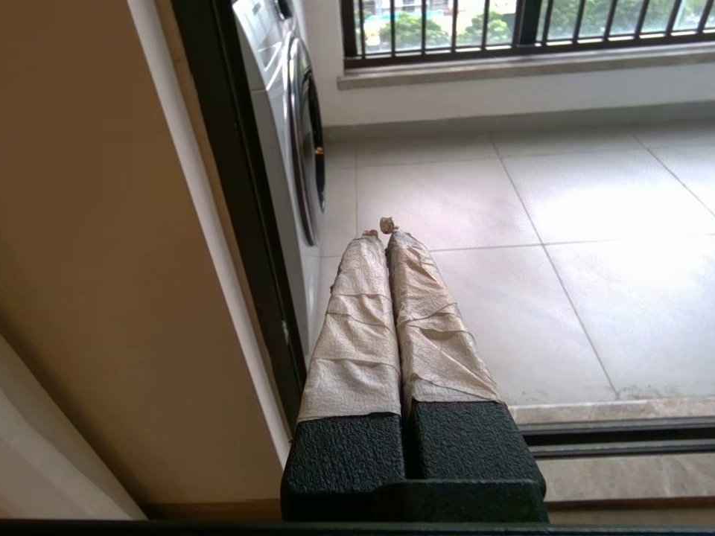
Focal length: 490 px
Which is the more distant of the spot at pixel (506, 340) and the spot at pixel (220, 39)? Tell me briefly.
Answer: The spot at pixel (506, 340), it's more distant.
The spot at pixel (102, 125) from the spot at pixel (220, 39), distance? Tell me briefly.
Answer: Best guess: 14.1 centimetres.
the spot at pixel (552, 374) further than 50 centimetres from cam
Answer: yes
Of the two, the spot at pixel (210, 319) and the spot at pixel (638, 288), which one is farther back? Tell me briefly.
Answer: The spot at pixel (638, 288), by depth.
Give me the depth of the spot at pixel (102, 125). Tell me briefly.
Answer: Roughly 43.2 centimetres.
If I'm looking through this camera, how far away is the spot at pixel (153, 211)? Tell me briefly.
Answer: Around 49.4 centimetres.
